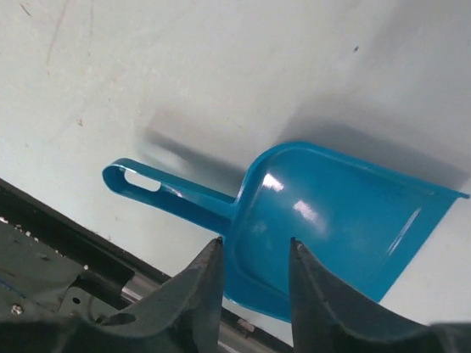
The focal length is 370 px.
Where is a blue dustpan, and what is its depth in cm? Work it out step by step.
Location: (363, 212)
Edge pixels: (106, 168), (404, 267)
Size in pixels = sqrt((404 - 106)^2 + (267 - 168)^2) = 314 px
Actual size ≈ 18.6 cm
Distance from the camera = focal length * actual size / size in pixels = 370 * 18.6 / 314 = 21.9 cm
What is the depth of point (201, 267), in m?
0.11
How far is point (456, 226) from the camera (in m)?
0.21
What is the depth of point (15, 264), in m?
0.28
